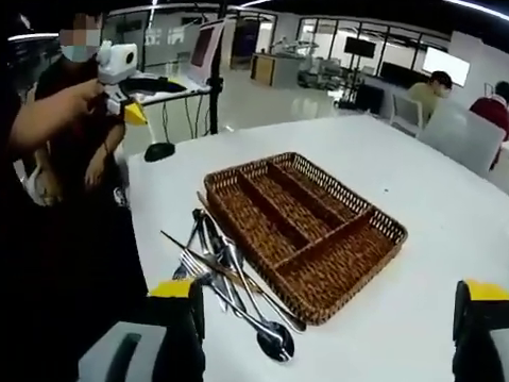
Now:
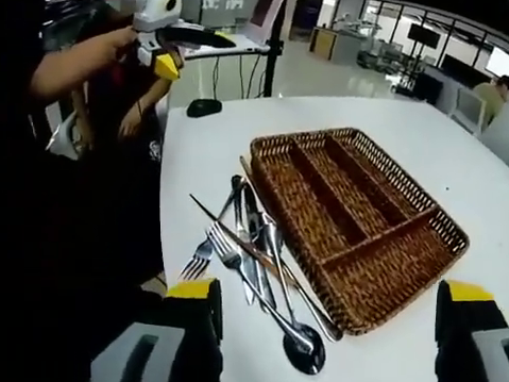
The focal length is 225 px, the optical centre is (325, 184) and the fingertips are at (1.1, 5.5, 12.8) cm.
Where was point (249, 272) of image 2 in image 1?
[219, 286]
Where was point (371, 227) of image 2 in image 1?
[316, 234]
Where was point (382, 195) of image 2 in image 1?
[320, 206]
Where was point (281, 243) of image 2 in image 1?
[241, 258]
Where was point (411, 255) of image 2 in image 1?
[356, 253]
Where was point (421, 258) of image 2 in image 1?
[365, 253]
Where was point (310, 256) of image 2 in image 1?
[265, 264]
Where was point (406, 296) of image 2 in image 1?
[355, 286]
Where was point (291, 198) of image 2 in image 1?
[244, 221]
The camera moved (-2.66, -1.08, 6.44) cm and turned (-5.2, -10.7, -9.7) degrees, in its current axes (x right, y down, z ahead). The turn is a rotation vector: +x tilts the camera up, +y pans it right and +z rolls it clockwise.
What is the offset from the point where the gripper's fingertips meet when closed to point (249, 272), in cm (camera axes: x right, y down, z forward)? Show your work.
Same point in image 1: (219, 286)
Lens distortion: too large to triangulate
Estimated depth ≈ 26.1 cm
Right of the camera ≈ -9.8 cm
Down from the camera ≈ 11.3 cm
Offset = (right, down, depth) - fingertips = (-9.8, 11.3, 26.1) - (1.1, 5.5, 12.8) = (-10.9, 5.8, 13.3) cm
If I closed now, would that point be between the fingertips? no
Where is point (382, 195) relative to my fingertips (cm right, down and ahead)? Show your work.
Same point in image 1: (320, 206)
Lens distortion: small
With the camera's turn undone = (320, 206) rotated by (5.2, 10.7, 9.7) degrees = (360, 188)
Shift in x = 360 - 382 = -22 px
Pixels from centre = 360 - 325 = 35 px
Depth = (focal length · move right - pixels from centre · move ahead) / shift = (225 · (-2.66) - 35 · 6.44) / (-22) = (-598.5 - 225.4) / (-22) = -823.9 / (-22) = 37.4 cm
Right of the camera = (x - centre x) · depth / focal length = (382 - 325) · 37.4 / 225 = 9.5 cm
Down from the camera = (y - centre y) · depth / focal length = (195 - 184) · 37.4 / 225 = 1.8 cm
Offset = (right, down, depth) - fingertips = (9.5, 1.8, 37.4) - (1.1, 5.5, 12.8) = (8.4, -3.7, 24.6) cm
If I closed now, would that point be between the fingertips? no
